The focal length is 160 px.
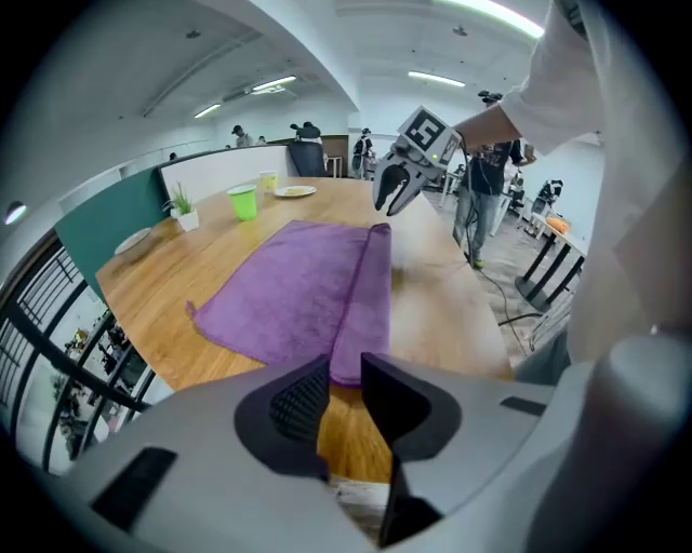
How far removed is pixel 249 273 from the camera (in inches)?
8.63

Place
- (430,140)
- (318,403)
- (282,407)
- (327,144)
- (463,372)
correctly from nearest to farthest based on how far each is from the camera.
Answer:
(282,407)
(318,403)
(463,372)
(430,140)
(327,144)

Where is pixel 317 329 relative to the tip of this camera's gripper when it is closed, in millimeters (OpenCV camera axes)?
(-35, 2, 50)

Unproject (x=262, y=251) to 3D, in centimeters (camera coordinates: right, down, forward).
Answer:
(-14.3, -4.3, 26.4)

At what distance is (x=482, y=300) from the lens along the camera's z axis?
196mm

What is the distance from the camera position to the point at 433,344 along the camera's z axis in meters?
0.150

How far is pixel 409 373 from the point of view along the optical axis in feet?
0.256

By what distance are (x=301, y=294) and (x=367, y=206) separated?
367 mm

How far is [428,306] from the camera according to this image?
0.618 ft

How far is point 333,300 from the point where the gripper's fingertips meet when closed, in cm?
8.6

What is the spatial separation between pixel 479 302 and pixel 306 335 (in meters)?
0.235

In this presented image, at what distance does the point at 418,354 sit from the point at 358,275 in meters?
0.125

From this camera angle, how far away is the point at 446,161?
21.4cm

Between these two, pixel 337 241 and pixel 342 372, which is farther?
pixel 337 241

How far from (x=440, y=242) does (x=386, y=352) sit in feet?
0.925

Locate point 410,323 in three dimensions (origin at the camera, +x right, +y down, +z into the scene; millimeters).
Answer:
(73, 53, 169)

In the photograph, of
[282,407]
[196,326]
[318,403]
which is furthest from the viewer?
[196,326]

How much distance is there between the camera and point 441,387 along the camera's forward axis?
0.199ft

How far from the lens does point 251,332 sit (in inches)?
5.97

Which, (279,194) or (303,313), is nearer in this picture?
(303,313)

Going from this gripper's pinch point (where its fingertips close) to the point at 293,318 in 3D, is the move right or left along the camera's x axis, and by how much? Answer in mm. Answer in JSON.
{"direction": "left", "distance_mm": 63}

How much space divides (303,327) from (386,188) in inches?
11.71

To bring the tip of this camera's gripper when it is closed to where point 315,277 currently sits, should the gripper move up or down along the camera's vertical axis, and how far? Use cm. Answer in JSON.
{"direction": "up", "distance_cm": 5.1}

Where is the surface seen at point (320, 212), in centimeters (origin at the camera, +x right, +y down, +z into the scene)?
(-6.2, -16.7, 40.9)

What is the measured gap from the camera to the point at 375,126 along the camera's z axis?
3.633 meters

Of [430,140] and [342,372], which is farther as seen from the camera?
[430,140]

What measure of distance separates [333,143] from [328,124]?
584mm
